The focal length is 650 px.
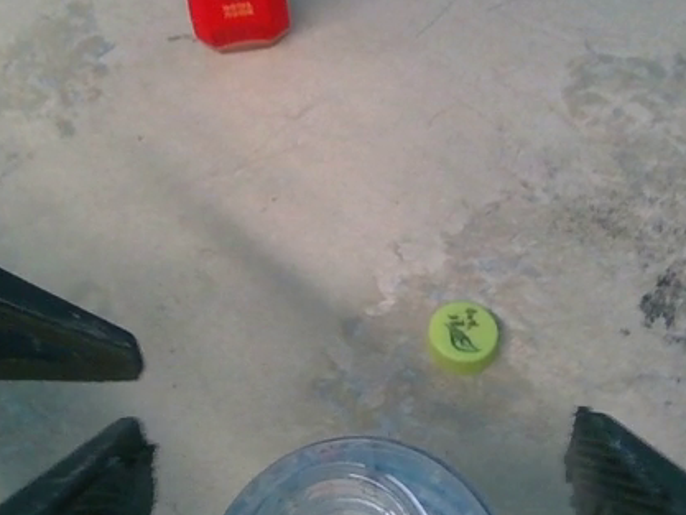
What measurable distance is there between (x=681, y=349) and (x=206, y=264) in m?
0.218

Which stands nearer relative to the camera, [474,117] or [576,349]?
[576,349]

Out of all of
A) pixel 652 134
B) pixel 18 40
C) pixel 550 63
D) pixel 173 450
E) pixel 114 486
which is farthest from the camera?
pixel 18 40

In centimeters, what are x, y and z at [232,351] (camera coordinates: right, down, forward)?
(-4.8, 4.1, 28.6)

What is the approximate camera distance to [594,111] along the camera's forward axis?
362 mm

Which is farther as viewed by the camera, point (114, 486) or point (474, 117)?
point (474, 117)

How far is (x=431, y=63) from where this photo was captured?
0.395m

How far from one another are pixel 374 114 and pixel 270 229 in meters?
0.099

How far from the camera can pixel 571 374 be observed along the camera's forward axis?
0.885ft

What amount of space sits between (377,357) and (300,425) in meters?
0.043

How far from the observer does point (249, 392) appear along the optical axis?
10.79 inches

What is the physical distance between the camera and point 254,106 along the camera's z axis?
38.1cm

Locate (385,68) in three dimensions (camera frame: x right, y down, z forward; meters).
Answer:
(0.027, -0.117, 0.395)

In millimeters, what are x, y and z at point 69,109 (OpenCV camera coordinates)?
(-166, -90, 389)

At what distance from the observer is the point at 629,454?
0.252 ft

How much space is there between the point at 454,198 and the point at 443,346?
0.301 feet

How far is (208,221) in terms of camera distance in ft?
1.084

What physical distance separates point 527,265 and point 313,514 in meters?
0.200

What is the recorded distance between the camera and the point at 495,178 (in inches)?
13.24

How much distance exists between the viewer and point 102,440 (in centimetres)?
8.5

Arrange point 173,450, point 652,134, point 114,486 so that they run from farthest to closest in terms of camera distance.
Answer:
point 652,134 > point 173,450 > point 114,486

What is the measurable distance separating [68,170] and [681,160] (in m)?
0.333

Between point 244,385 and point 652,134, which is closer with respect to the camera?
point 244,385
